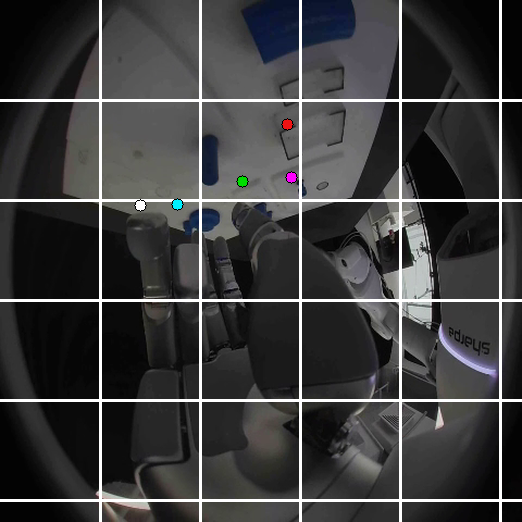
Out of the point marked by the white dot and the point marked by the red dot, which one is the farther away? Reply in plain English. It would be the point marked by the white dot.
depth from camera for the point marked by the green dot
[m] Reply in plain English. Roughly 0.201 m.
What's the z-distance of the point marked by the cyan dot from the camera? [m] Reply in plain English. That's 0.207 m.
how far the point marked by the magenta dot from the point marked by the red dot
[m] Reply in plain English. roughly 0.098 m
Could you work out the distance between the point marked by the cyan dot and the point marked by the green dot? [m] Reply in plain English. roughly 0.108 m
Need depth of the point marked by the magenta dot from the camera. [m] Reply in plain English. Looks like 0.205 m.
